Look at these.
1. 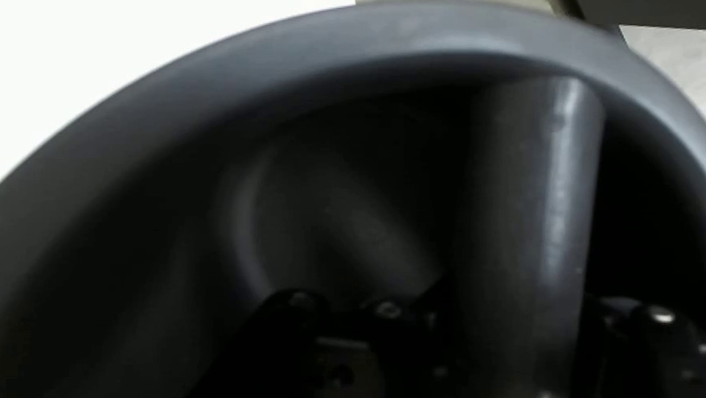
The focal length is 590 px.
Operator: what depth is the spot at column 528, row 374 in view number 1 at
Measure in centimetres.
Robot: It's 12.3 cm away.
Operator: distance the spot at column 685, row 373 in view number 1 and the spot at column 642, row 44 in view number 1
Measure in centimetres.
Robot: That's roughly 122.4 cm.
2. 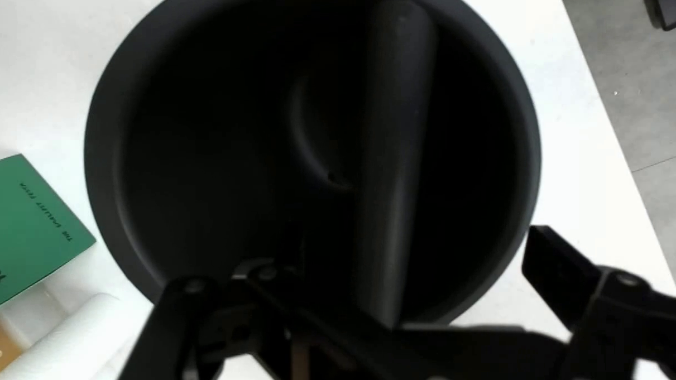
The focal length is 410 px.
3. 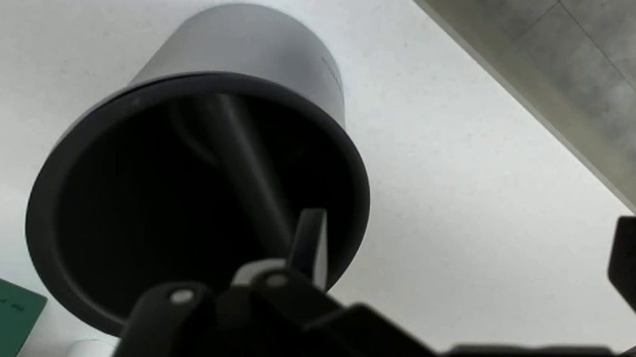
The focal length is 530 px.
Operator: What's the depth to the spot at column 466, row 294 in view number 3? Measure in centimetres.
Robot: It's roughly 56.9 cm from the lens.
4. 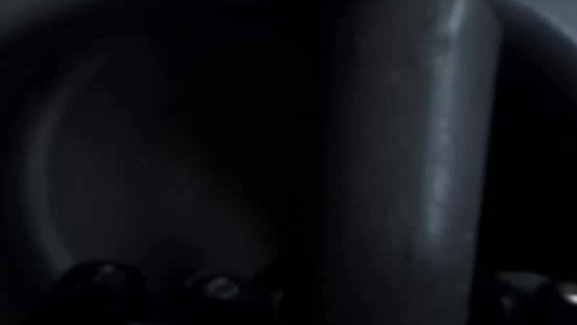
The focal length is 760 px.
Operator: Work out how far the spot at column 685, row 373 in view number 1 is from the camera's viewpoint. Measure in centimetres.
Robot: That's 9.5 cm.
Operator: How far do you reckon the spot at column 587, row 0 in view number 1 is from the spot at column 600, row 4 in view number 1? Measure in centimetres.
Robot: Looks like 4.5 cm.
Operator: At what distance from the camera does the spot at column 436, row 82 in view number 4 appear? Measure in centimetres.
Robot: Estimated at 12.1 cm.
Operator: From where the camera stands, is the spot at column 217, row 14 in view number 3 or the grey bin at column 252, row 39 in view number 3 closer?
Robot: The grey bin at column 252, row 39 in view number 3, by the look of it.
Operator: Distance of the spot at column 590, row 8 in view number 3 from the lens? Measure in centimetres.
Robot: 123.9 cm or so.
